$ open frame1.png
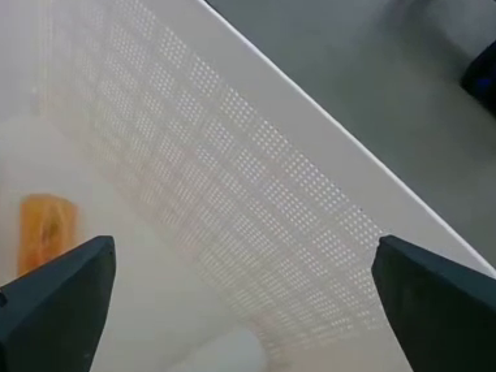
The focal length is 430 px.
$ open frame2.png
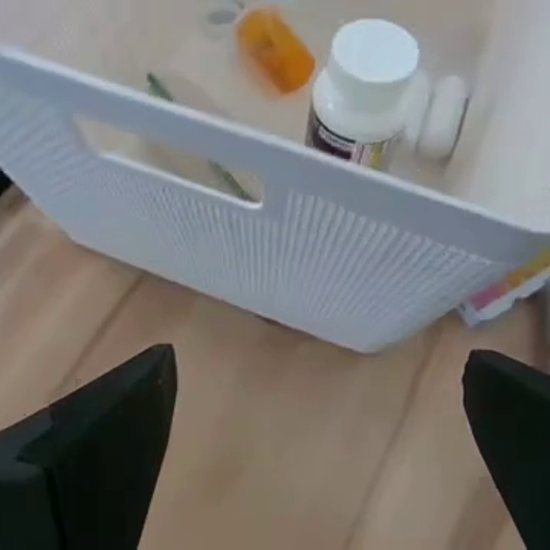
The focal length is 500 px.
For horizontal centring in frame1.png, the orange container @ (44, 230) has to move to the right.
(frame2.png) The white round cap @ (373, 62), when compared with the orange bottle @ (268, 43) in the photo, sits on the right.
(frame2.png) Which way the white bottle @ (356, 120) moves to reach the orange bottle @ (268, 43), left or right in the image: left.
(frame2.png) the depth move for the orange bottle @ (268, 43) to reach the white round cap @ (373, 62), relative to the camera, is closer
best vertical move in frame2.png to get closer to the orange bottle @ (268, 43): up
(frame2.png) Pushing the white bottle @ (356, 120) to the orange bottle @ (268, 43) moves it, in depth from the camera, farther
